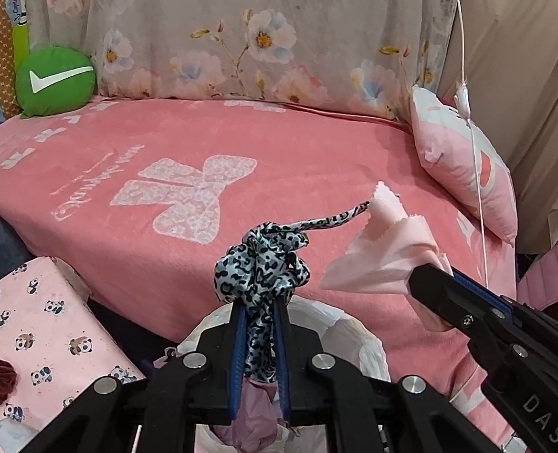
depth from camera for the spot at pixel <365, 112>
I need it in millimeters.
~842 mm

Could you tell me how far apart the spot at pixel <146, 281> and the spot at pixel <320, 45> really are in millimeters?
~753 mm

distance the spot at pixel <225, 105> and the spot at pixel <365, 112>
I need it in millimeters.
~441 mm

Depth ordering question: the spot at pixel <225, 105> in front of the spot at pixel <146, 281> relative to the camera? True or false?
False

